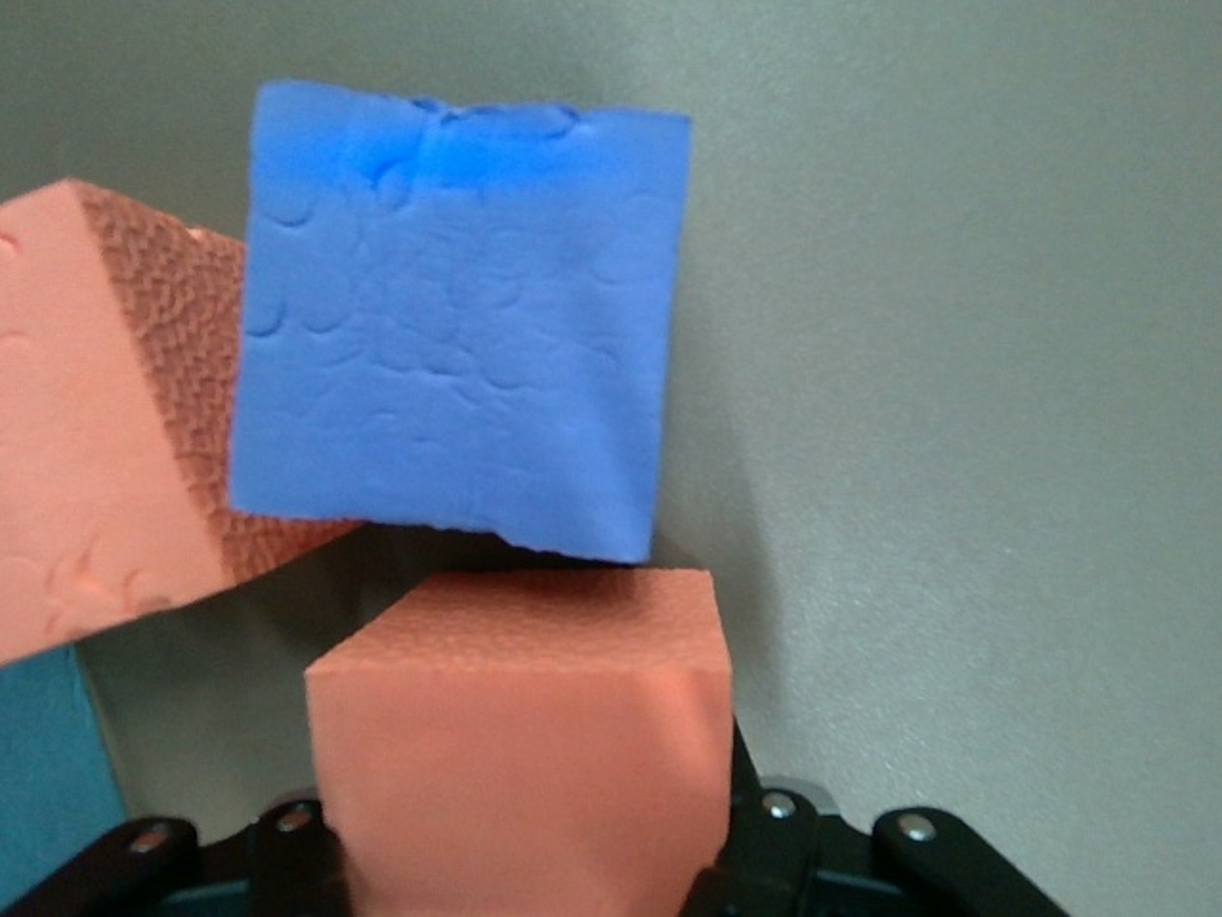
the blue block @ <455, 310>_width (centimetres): 6.0
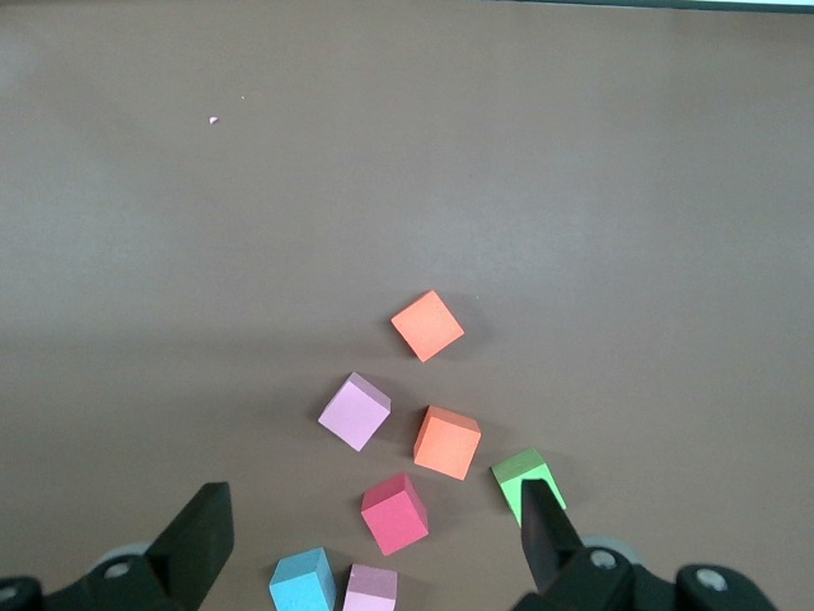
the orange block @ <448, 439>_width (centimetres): 6.5
